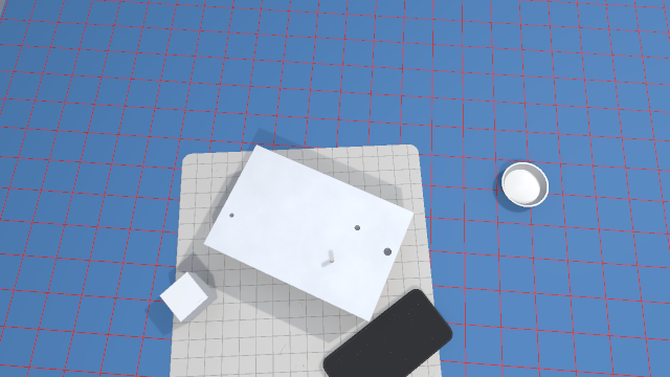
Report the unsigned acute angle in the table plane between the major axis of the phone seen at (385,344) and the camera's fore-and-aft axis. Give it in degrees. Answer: 55°
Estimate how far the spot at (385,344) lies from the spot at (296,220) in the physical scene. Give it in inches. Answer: 7 inches
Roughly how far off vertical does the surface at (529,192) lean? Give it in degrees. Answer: 90°
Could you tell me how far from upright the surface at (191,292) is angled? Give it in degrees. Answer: 90°
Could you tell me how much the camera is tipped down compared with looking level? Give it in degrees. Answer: 75°
